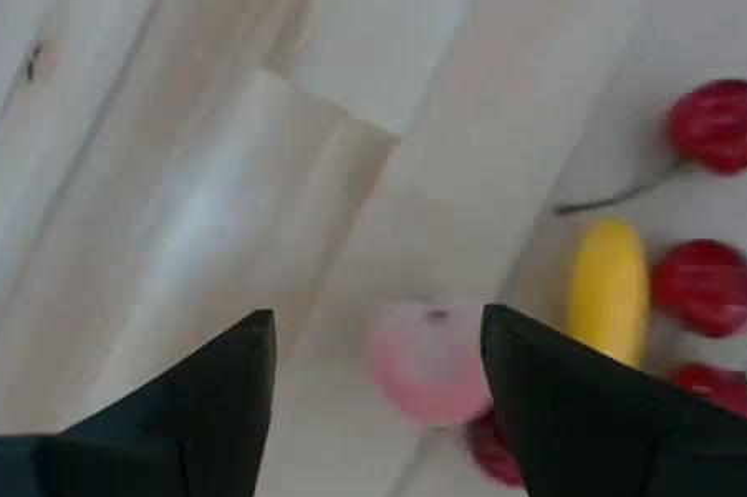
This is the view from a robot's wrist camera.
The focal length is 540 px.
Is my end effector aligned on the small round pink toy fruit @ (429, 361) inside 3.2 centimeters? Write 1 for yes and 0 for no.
1
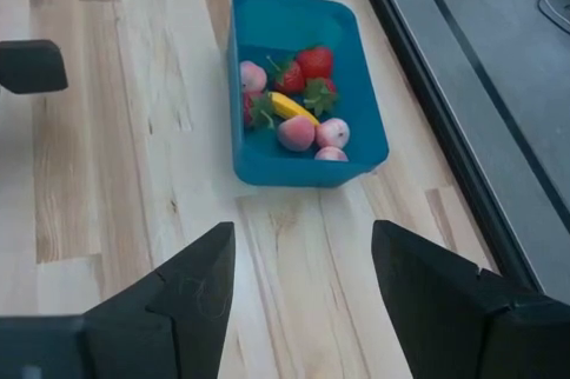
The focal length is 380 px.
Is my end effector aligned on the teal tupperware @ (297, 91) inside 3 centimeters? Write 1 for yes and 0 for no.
1
